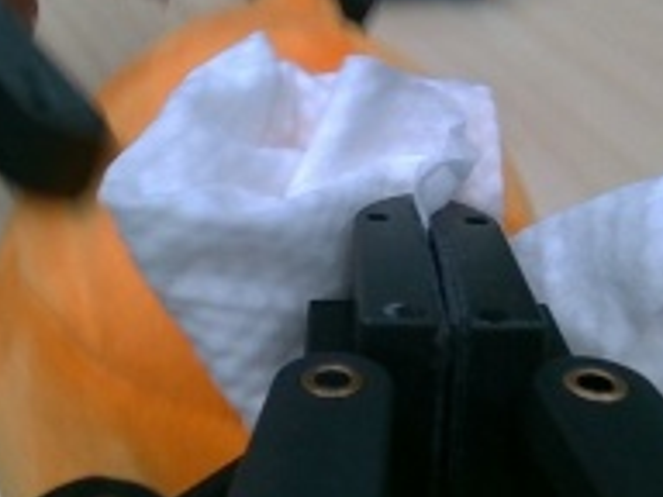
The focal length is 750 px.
Checking the point at <457, 319> against the white tissue at <305, 205>, the one with less depth is the point at <457, 319>.
From the lens, the point at <298, 129> is about 5 in away.
From the lens, the point at <647, 333> is about 4 in away.
In the real scene, the point at <647, 333> and the point at <126, 453> are separated by 3 in, point to point.
The picture puts the point at <277, 143> at a depth of 5 in.
The camera sees the point at <126, 453> at a depth of 4 in.
